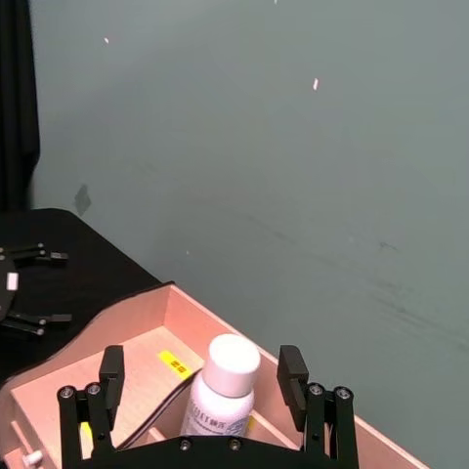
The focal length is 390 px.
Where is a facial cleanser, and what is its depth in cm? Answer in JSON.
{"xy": [220, 396], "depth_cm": 25.3}
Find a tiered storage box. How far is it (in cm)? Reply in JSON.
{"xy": [85, 342], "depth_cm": 36.8}
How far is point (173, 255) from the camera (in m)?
0.679
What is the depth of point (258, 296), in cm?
55.0
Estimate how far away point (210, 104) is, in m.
0.554
